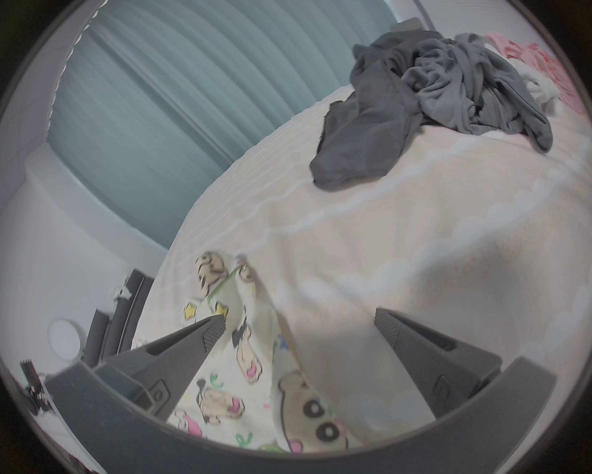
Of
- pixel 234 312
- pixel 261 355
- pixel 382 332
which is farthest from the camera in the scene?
pixel 234 312

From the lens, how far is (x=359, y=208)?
0.421 ft

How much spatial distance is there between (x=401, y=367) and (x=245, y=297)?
120 mm

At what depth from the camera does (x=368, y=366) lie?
63 millimetres

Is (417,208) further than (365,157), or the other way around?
(365,157)

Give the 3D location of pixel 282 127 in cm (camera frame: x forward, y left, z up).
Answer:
(67.2, 6.2, 52.0)

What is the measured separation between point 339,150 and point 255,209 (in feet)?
0.536

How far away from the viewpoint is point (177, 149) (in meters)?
1.004

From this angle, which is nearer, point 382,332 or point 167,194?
point 382,332

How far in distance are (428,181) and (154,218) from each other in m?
2.192

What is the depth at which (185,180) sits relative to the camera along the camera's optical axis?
4.017 feet

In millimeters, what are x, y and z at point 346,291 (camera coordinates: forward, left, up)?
(96, -32, -34)

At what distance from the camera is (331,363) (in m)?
0.074

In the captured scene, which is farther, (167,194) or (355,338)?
(167,194)

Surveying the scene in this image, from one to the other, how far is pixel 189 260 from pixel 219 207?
0.177 meters

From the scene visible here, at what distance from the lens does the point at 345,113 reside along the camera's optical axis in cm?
23.3

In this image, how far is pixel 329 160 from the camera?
157 mm

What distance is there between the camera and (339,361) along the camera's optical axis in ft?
0.237

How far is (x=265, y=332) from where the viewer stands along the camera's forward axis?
100mm

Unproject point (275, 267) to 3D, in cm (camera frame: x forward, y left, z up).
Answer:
(14.8, 1.9, -2.8)

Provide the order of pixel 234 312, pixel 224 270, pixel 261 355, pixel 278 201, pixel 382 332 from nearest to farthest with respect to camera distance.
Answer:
pixel 382 332
pixel 261 355
pixel 234 312
pixel 224 270
pixel 278 201

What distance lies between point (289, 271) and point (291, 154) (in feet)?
0.937

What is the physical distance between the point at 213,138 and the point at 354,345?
1.391 metres
